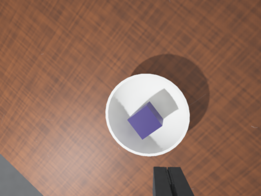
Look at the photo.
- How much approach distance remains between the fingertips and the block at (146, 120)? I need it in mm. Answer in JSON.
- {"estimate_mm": 108}
